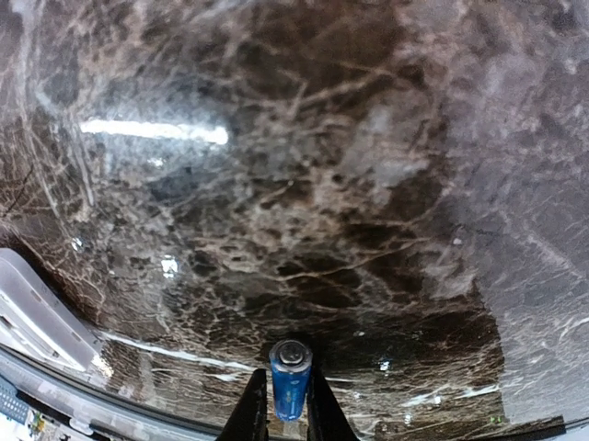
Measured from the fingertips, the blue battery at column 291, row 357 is 2.6 centimetres away.
